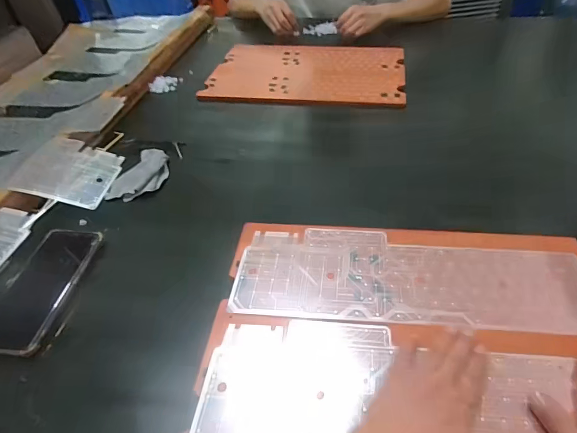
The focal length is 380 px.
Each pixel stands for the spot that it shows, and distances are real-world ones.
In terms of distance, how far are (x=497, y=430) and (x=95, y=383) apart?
0.398 meters

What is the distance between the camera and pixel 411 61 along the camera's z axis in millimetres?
1186

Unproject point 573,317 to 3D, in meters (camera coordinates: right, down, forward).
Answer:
(0.308, 0.110, 0.379)

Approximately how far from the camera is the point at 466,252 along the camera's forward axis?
452 millimetres

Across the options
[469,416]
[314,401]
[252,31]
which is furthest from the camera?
[252,31]

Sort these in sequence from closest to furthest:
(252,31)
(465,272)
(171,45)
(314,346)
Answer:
(314,346)
(465,272)
(171,45)
(252,31)

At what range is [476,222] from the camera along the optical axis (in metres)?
1.200

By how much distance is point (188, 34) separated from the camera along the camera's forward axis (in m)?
1.014

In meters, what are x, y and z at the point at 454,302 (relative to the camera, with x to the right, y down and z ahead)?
(0.187, 0.097, 0.408)

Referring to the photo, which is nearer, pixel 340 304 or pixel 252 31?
pixel 340 304

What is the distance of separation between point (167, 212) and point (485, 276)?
0.448m

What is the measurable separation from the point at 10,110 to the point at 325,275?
79.7 centimetres

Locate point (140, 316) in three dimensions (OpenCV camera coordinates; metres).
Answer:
(-0.171, 0.117, 0.459)

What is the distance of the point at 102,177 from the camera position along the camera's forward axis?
63.5 cm

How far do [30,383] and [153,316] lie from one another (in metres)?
0.128

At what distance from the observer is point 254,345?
15.76 inches

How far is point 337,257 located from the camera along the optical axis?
46.9 cm

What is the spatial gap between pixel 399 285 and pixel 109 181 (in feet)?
1.577

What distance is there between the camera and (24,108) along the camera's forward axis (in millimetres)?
862

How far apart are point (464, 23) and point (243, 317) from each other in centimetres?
231.1

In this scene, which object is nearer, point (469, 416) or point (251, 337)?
point (469, 416)

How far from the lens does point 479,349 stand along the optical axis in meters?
0.364
